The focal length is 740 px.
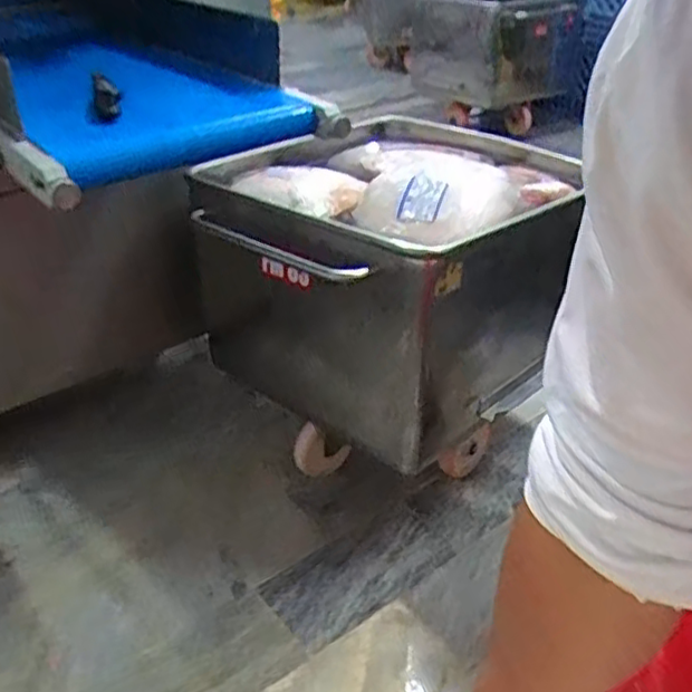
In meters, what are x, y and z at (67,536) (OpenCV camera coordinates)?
(-0.589, 0.403, 1.560)

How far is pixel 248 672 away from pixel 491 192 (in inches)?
38.35

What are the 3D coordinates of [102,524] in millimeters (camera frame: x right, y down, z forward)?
(-525, 383, 1589)

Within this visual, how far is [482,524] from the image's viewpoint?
1573 mm

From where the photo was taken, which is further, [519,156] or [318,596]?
[519,156]

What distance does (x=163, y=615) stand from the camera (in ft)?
4.715

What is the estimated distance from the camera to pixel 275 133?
111.2 cm

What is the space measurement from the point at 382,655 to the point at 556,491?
1088 millimetres

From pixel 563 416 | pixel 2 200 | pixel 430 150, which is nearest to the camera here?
pixel 563 416

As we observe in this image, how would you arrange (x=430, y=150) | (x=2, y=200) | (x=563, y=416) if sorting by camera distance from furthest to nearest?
(x=430, y=150)
(x=2, y=200)
(x=563, y=416)

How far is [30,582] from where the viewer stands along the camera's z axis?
57.89 inches

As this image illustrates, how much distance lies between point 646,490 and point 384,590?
1.220 meters

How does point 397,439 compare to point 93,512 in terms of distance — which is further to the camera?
point 93,512

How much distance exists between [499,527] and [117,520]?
821 millimetres

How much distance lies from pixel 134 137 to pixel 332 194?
460 millimetres

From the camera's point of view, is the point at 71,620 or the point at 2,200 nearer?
the point at 2,200

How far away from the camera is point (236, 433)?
178.4 centimetres

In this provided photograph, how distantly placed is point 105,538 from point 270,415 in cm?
47.0

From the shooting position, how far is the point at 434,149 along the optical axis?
1572mm

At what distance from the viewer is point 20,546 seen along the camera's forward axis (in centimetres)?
154.6

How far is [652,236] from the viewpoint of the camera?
25.1cm

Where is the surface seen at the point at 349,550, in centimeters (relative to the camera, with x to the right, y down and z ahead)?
(0.8, 43.3, 156.1)

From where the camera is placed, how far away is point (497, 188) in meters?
1.367
